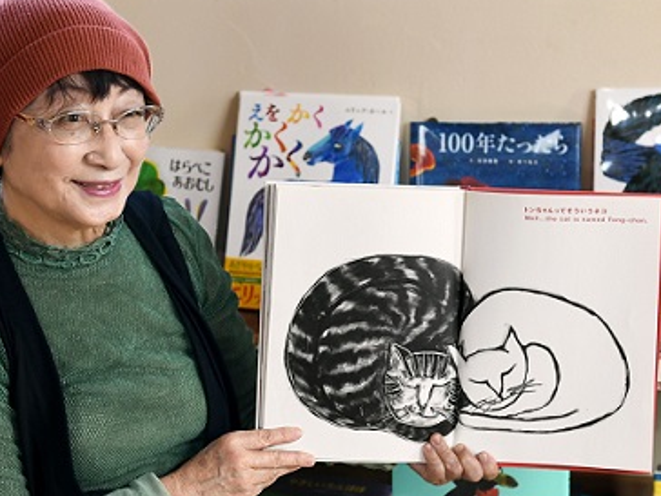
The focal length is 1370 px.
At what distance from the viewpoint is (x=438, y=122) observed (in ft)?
8.04

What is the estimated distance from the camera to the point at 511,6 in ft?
7.85

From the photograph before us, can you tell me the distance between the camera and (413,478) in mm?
2270

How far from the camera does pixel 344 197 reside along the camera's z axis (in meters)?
1.64

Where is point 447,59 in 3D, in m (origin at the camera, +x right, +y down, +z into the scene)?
(0.20, -0.33, 2.43)

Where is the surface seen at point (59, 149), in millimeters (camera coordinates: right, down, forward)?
(-284, -103, 1429)

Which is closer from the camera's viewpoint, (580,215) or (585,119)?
(580,215)

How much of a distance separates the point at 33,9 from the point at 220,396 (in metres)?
0.50

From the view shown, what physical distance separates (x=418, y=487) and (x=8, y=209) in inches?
39.5

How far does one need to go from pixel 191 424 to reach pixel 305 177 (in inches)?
38.1

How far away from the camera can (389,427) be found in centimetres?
165

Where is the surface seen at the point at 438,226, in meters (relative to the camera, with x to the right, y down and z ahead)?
(0.13, -0.03, 1.64)

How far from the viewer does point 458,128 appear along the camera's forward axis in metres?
2.44

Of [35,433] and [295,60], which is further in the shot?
[295,60]

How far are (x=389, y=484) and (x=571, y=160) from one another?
2.37ft

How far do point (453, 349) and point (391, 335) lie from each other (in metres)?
0.08

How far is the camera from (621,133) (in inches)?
94.1

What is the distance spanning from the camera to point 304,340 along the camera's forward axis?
5.40 feet

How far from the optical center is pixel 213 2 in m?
2.48

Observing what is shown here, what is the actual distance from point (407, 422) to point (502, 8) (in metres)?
0.99

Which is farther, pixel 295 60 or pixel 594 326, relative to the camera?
pixel 295 60
